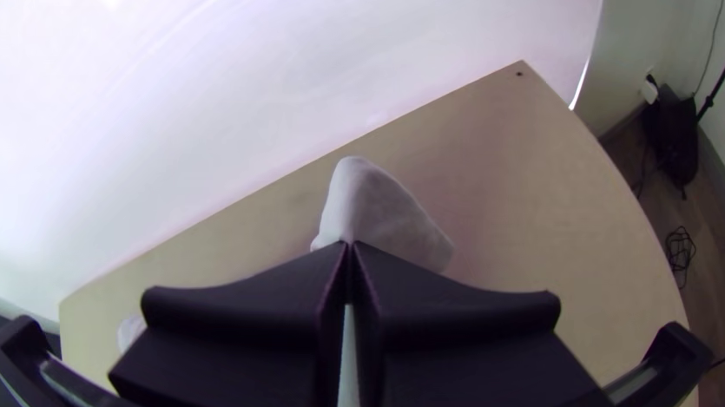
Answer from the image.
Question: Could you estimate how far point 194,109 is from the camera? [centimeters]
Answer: Somewhere near 26.6 centimeters.

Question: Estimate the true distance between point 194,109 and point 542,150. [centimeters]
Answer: That's roughly 35.9 centimeters.

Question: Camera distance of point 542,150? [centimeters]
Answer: 25.6 centimeters.

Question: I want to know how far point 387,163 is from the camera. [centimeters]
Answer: Maybe 31.0 centimeters.

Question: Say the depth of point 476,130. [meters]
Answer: It's roughly 0.289 meters from the lens.

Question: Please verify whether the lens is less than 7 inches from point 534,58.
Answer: No

